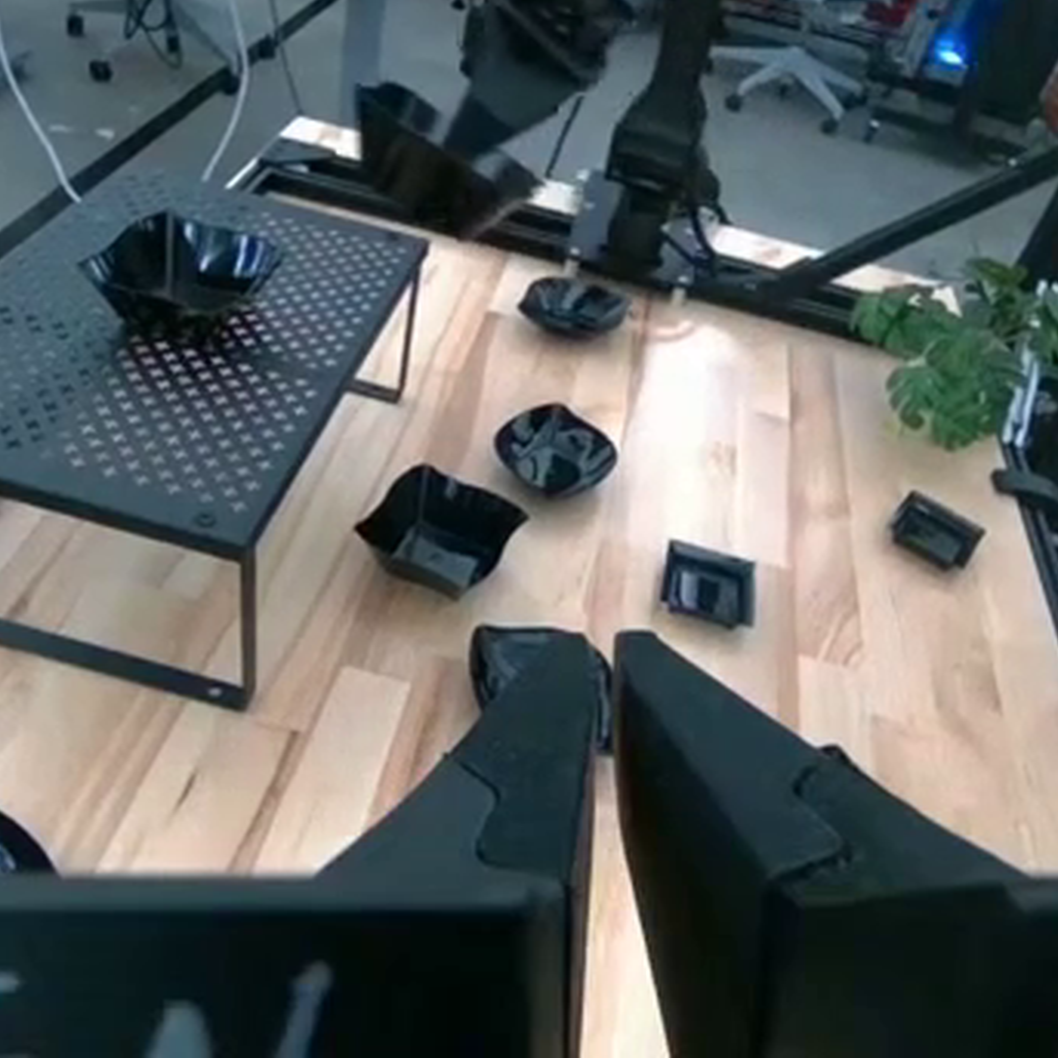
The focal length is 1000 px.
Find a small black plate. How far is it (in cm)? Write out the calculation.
Pixel: (704, 578)
Edge pixels: (664, 572), (753, 598)
Apparent span = sqrt((753 - 664)**2 + (598 - 572)**2) = 93 px
Actual span ~ 6.1 cm
Distance from the camera = focal length * actual span / apparent span = 1000 * 6.1 / 93 = 65.6 cm
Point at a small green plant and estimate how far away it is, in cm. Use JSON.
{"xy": [963, 343], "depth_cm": 81.1}
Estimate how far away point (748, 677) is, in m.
0.623
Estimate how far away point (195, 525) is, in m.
0.445
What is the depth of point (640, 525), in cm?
71.1
